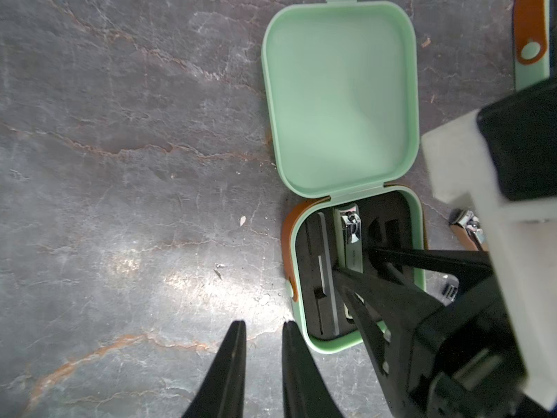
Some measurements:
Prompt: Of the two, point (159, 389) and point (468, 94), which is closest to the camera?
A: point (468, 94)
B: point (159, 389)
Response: B

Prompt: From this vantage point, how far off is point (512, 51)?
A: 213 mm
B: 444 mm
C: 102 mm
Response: A

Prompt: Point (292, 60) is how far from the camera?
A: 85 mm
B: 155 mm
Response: B

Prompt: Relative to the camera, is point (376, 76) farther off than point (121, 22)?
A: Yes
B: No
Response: A

